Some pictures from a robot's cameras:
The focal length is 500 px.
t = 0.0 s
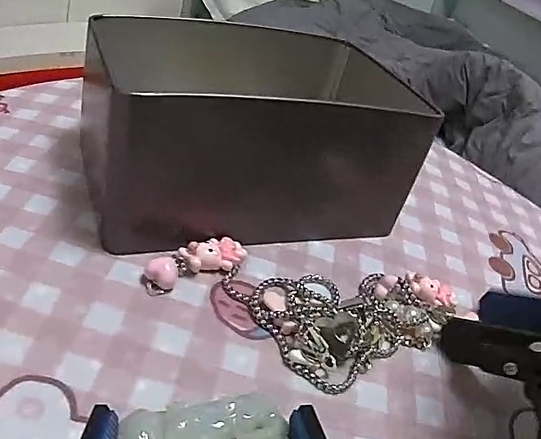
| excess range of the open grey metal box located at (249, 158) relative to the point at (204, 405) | 6.2 cm |
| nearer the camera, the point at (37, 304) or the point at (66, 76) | the point at (37, 304) |
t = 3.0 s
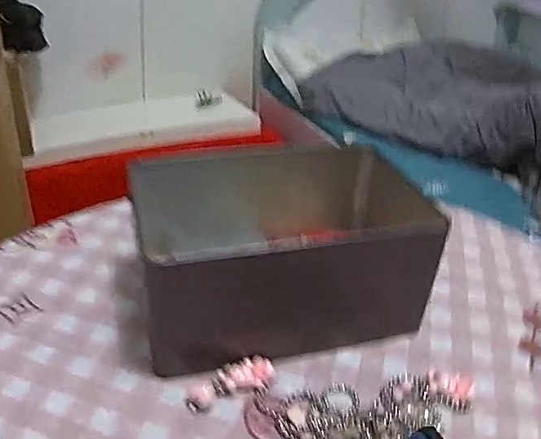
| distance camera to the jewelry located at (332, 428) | 20.6 cm |
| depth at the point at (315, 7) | 163.8 cm |
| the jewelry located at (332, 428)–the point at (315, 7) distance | 165.8 cm |
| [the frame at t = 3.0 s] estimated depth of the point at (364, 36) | 177.2 cm |
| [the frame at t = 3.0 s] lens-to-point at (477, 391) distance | 22.8 cm |
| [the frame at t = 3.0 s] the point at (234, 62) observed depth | 164.9 cm |
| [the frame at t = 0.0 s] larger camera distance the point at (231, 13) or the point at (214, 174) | the point at (231, 13) |
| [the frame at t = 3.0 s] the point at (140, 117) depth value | 142.4 cm |
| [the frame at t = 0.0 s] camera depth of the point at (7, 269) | 16.7 cm |
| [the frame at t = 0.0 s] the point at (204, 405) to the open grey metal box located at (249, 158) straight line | 9.5 cm |
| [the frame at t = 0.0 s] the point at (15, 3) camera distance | 127.7 cm |
